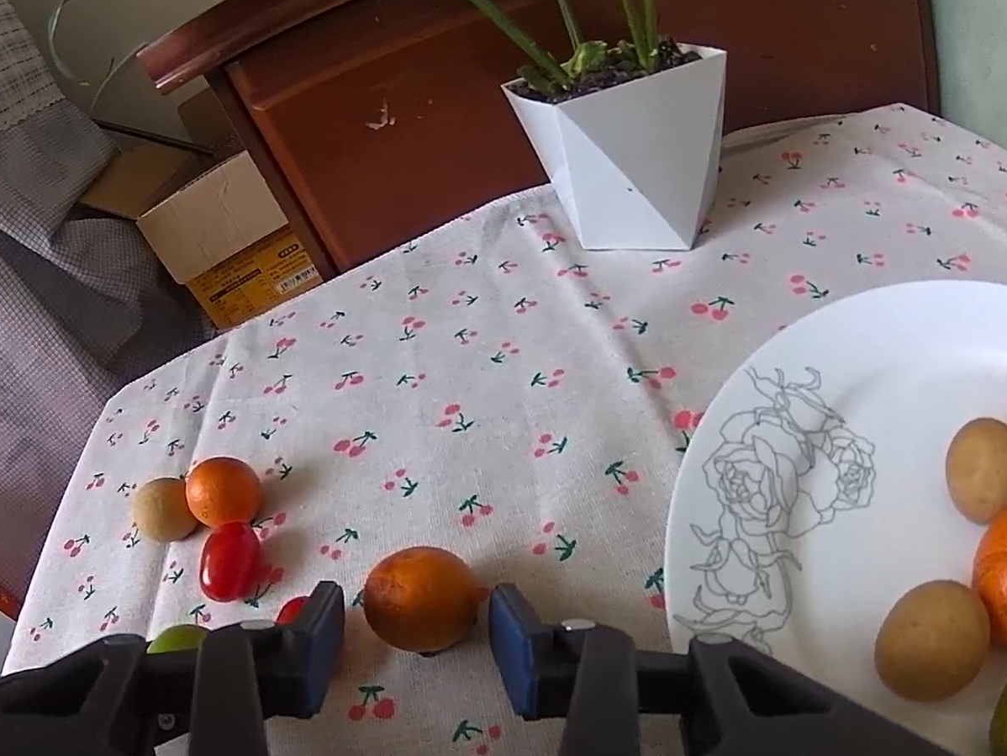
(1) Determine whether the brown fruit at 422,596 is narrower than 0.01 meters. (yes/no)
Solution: no
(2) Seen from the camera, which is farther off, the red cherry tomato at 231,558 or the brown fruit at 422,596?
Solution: the red cherry tomato
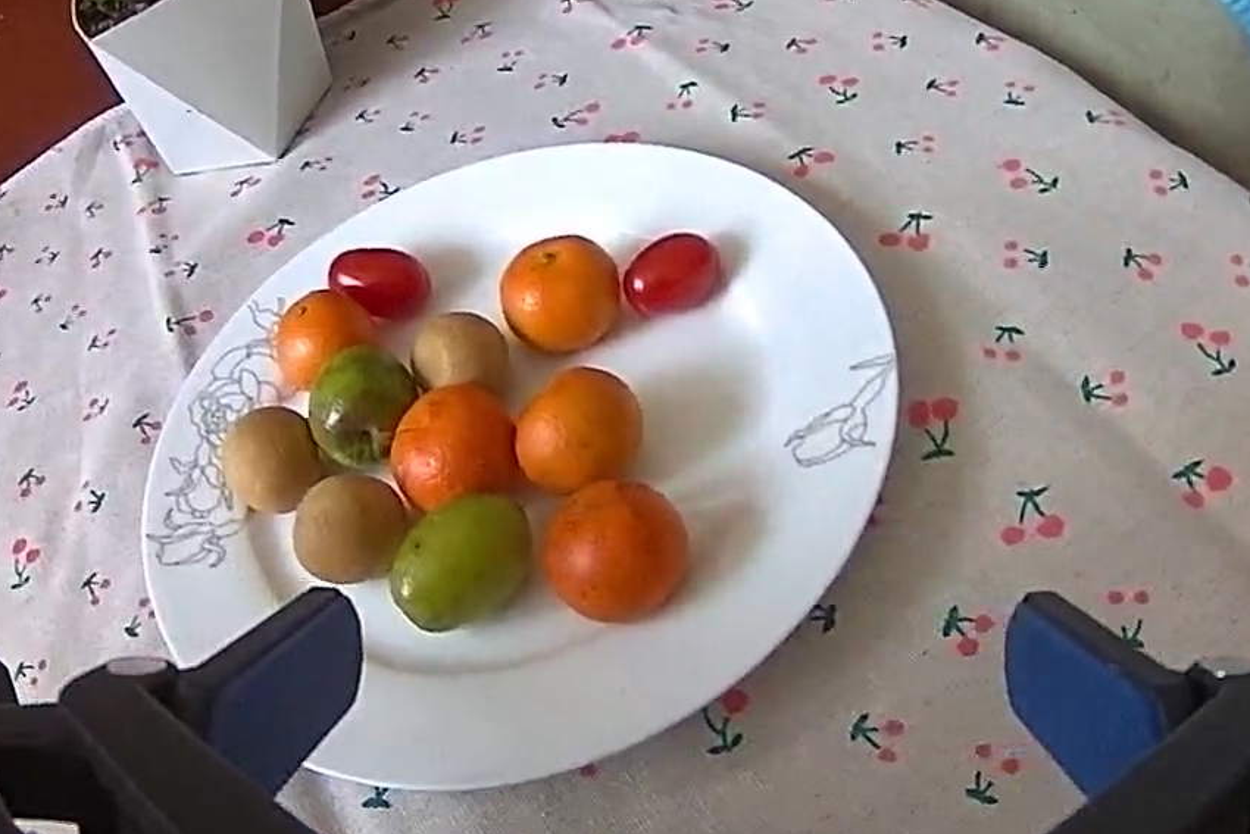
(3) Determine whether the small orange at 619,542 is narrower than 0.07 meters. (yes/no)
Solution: yes
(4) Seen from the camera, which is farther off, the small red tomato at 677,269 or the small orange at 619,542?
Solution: the small red tomato
